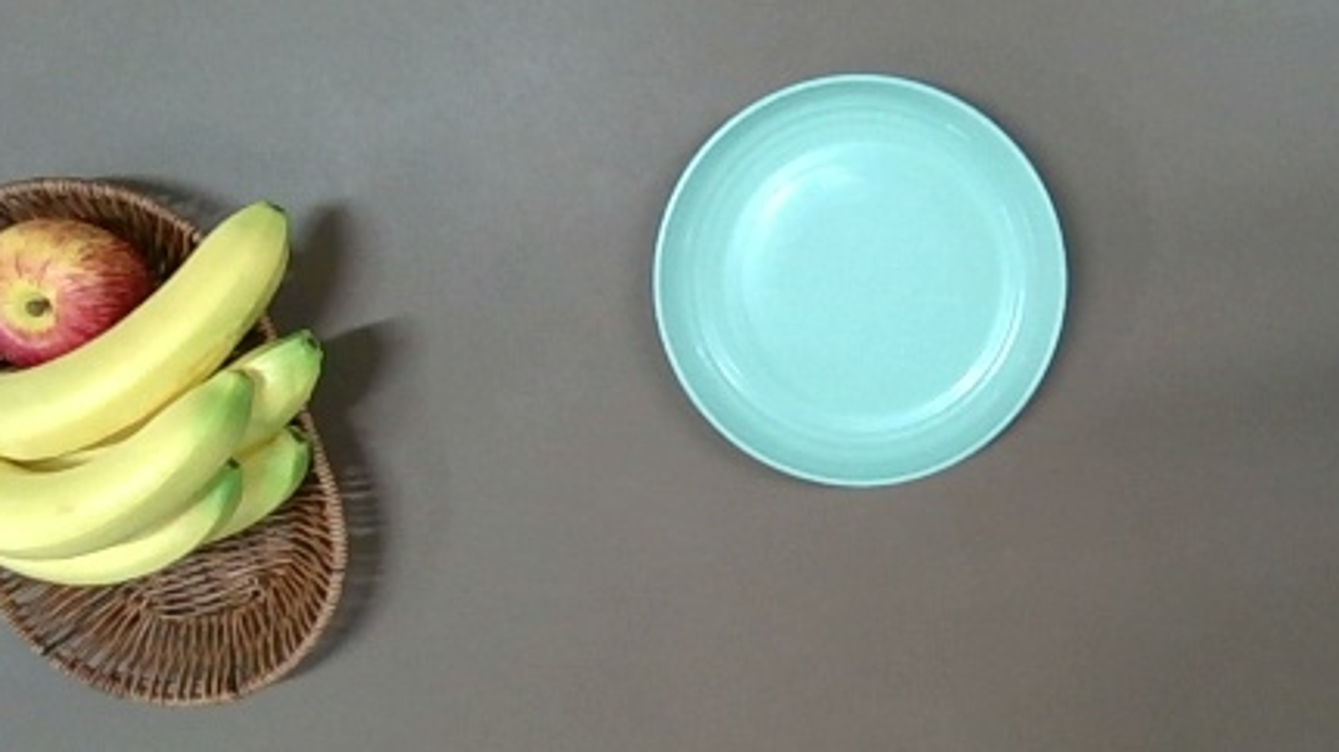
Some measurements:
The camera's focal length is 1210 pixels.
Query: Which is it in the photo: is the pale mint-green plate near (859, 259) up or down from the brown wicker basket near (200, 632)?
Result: up
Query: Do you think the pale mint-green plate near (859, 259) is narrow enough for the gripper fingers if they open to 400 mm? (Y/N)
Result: Y
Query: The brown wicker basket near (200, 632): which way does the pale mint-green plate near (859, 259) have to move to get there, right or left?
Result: left
